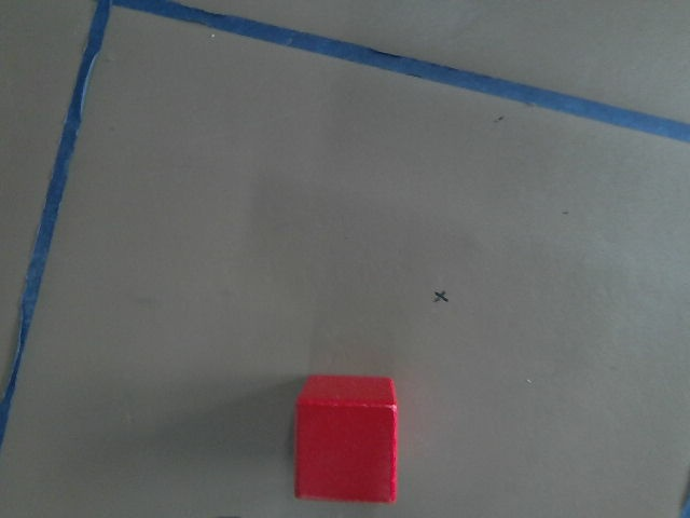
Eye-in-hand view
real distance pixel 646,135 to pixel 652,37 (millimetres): 55
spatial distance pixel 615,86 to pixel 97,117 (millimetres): 297
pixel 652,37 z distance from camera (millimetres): 276
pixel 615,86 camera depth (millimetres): 277
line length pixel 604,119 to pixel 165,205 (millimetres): 255
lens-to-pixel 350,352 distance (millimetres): 289
